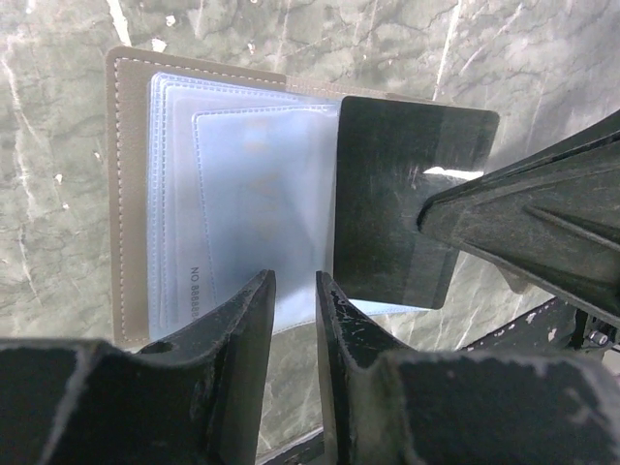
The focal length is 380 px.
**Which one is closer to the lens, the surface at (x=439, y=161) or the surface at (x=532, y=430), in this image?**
the surface at (x=532, y=430)

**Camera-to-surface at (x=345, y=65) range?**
5.9 in

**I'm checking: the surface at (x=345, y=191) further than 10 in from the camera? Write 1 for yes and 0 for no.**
0

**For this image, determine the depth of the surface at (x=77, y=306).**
5.3 in

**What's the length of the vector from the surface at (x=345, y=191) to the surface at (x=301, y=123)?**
1.2 in

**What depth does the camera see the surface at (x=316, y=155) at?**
5.7 in

